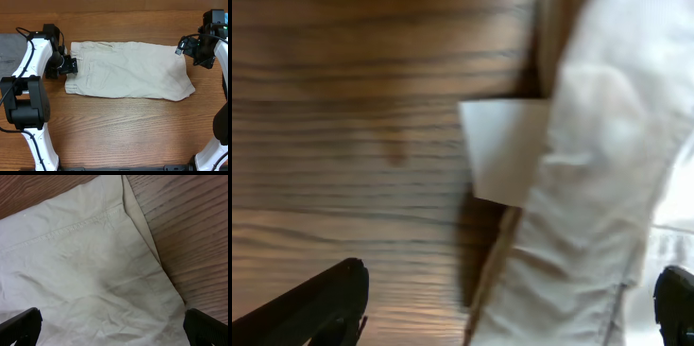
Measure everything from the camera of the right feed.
Figure out the three-component gripper-frame offset to the white tag at (504,150). (in inches)
0.1 in to the left, 0.9 in up, 1.4 in forward
